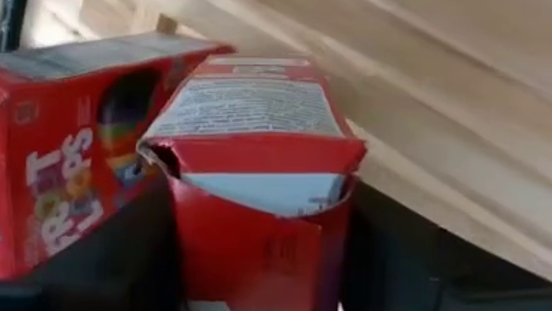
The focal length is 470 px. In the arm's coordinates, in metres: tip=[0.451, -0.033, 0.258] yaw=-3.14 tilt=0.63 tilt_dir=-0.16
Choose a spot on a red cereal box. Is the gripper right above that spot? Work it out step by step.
Red cereal box: at (252, 207)
Going straight down, the gripper lands at: (460, 57)
Offset right in the picture ~ 0.016 m, after correcting for the viewing angle (in raw pixels, the point is left of the landing spot)
Offset up in the picture ~ 0.013 m, after correcting for the viewing angle (in raw pixels, the point is below the landing spot)
Picture right, in the arm's axes = (cos(yaw), sin(yaw)) = (cos(-3.14), sin(-3.14)) = (-1.000, -0.002)
Picture up, in the arm's axes = (-sin(yaw), cos(yaw)) = (0.002, -1.000)
Move = offset right * picture right + offset up * picture up = 0.016 * (-1.000, -0.002) + 0.013 * (0.002, -1.000) = (-0.016, -0.013) m
Target = tip + move = (0.451, -0.033) + (-0.016, -0.013) = (0.435, -0.046) m
Distance to move = sqrt((-0.016)**2 + (-0.013)**2) = 0.021 m
Lined up (within 0.02 m)? 0.021 >= 0.02, so no
